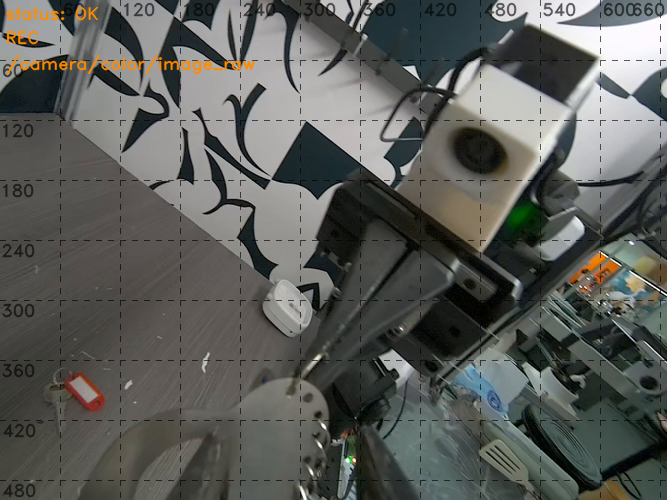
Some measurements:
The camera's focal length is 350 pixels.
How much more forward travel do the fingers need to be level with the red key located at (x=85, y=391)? 212 mm
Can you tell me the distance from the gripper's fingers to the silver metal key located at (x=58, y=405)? 360 mm
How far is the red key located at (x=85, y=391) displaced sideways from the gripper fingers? left by 217 mm
